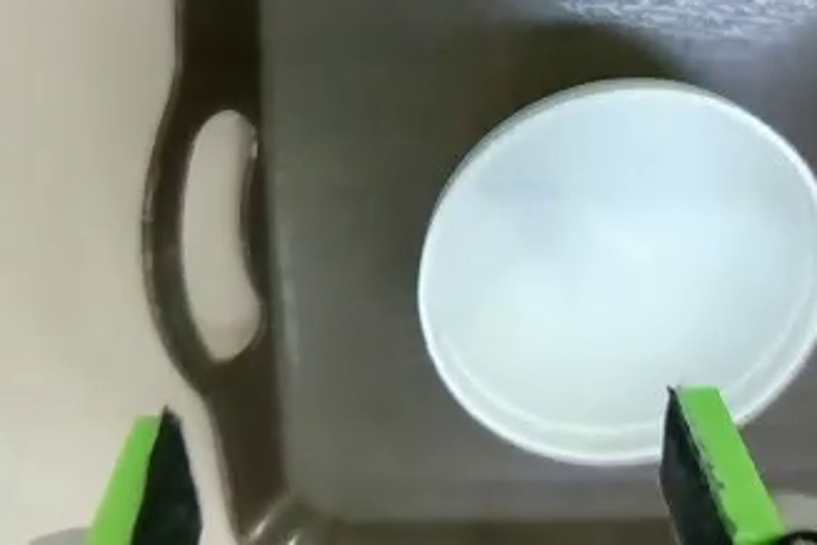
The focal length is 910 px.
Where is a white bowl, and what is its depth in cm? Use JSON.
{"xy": [625, 271], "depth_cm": 28.7}
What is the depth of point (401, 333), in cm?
30.1
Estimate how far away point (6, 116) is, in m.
0.269
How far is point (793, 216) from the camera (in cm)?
25.1
